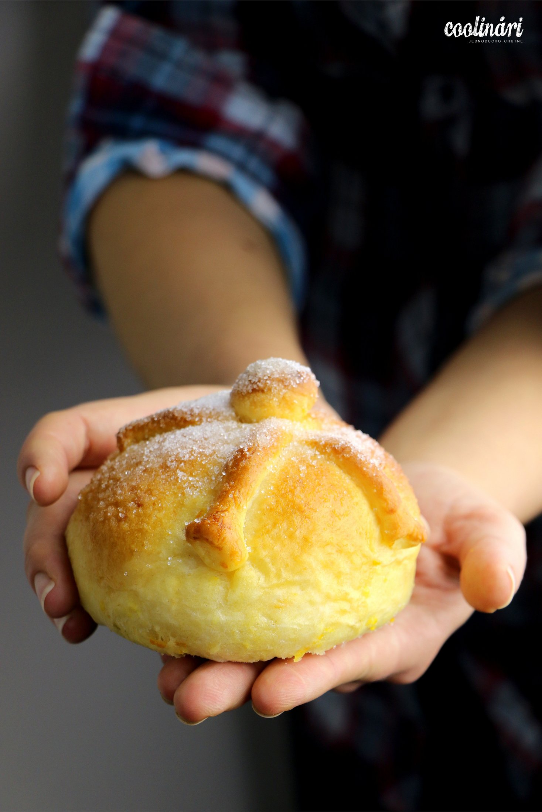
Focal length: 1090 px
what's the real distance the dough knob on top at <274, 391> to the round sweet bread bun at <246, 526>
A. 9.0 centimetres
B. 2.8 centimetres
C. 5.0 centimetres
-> C
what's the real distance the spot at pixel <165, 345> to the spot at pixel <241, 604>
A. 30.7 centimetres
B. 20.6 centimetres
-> B
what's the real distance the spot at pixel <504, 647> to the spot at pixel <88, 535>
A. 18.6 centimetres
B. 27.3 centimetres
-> B
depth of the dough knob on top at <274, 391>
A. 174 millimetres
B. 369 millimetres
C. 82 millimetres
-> B
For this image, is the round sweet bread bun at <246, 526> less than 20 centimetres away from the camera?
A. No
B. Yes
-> A
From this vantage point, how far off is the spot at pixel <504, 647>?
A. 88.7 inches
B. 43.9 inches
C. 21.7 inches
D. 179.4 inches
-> C
